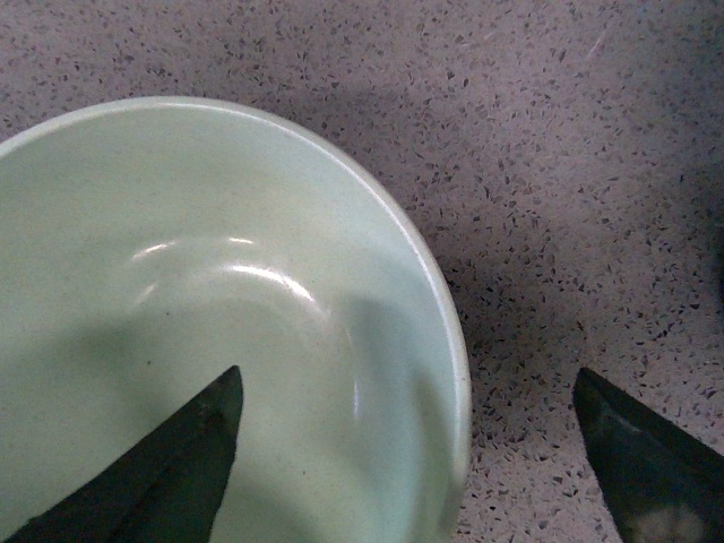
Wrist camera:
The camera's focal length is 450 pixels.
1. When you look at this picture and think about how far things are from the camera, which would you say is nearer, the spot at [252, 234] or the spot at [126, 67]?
the spot at [252, 234]
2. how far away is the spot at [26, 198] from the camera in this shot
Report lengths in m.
0.099 meters
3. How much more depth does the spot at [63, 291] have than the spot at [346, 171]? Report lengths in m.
0.033 meters
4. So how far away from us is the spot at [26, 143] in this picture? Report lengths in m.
0.090 meters
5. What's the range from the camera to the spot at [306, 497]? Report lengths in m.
0.131 meters
